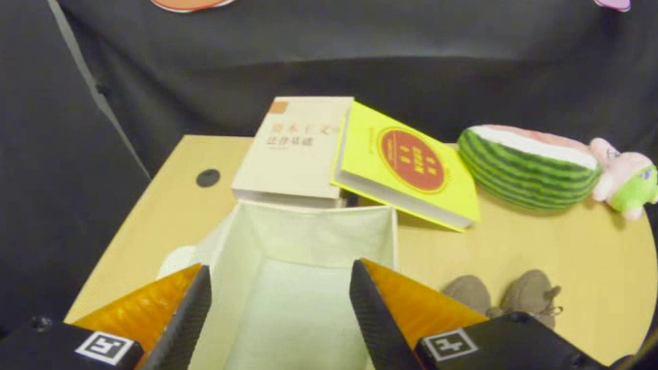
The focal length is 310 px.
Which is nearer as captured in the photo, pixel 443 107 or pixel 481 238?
pixel 481 238

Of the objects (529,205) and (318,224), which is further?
(529,205)

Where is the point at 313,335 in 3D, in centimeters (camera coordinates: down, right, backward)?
(24.2, -1.1, -38.3)

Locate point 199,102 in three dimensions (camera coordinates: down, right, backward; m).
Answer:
(-0.239, -0.333, -0.729)

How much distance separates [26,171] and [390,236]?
0.835 metres

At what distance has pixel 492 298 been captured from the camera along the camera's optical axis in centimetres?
40.4

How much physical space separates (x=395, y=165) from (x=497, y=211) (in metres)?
0.244

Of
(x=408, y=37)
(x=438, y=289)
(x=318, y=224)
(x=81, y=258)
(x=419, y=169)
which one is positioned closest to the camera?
(x=318, y=224)

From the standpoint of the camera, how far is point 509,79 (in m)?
0.595

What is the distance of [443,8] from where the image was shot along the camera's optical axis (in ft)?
1.638

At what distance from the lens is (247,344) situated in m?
0.368

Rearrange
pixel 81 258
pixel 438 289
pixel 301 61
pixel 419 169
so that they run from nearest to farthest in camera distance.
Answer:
pixel 438 289, pixel 419 169, pixel 301 61, pixel 81 258

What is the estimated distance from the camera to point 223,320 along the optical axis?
33.7 centimetres

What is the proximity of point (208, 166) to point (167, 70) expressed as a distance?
1.037 ft

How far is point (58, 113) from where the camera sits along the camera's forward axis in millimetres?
574

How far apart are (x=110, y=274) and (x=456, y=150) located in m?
0.718

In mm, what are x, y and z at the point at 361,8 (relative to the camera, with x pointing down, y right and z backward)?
(-395, 81, -522)

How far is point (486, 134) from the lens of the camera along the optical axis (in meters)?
0.499

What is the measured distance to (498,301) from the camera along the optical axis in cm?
39.8

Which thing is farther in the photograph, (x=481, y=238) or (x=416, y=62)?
(x=416, y=62)

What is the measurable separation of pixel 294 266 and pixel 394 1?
1.910 ft

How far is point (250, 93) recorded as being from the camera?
698 mm

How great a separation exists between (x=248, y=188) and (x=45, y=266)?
2.310ft
